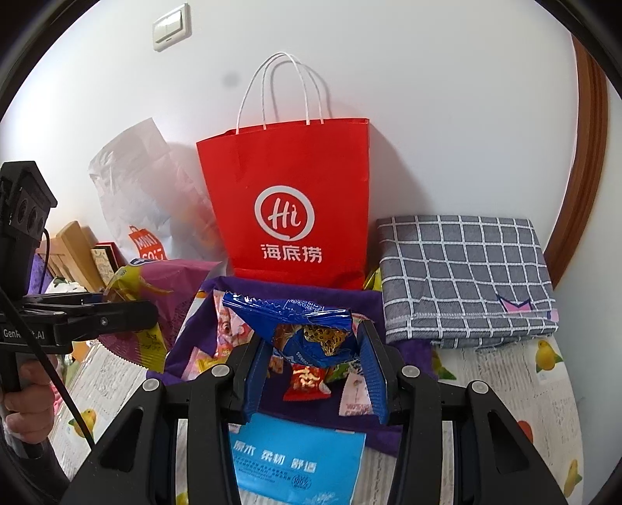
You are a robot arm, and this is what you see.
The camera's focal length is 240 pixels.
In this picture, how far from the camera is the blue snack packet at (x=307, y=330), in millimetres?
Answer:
approximately 101 millimetres
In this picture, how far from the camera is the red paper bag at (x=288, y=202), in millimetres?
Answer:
approximately 302 millimetres
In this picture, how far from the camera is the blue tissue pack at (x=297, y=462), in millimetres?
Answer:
approximately 156 millimetres
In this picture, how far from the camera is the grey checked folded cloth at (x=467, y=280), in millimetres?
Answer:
approximately 323 millimetres
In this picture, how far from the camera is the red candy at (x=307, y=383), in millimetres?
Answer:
approximately 253 millimetres
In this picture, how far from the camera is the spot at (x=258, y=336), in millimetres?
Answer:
approximately 101 millimetres
